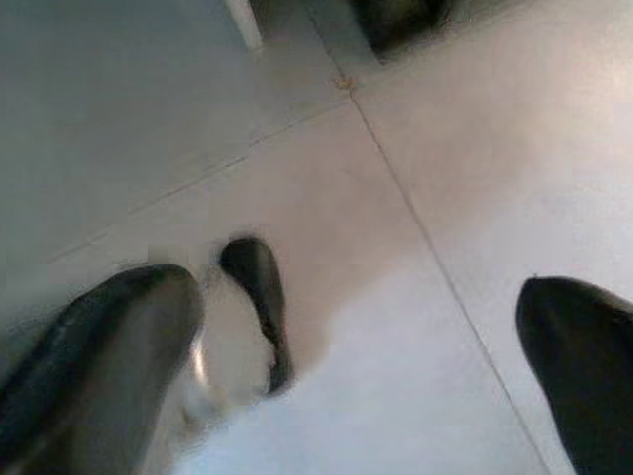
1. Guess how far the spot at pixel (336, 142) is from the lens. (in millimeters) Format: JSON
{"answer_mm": 622}
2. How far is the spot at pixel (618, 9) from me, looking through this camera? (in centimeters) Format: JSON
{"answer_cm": 63}
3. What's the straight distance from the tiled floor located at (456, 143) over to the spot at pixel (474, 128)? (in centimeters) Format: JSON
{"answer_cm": 3}
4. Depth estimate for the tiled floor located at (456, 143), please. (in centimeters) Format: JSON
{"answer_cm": 62}
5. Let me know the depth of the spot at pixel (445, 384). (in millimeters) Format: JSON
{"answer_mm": 601}
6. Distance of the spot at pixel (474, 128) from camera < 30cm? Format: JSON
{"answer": false}
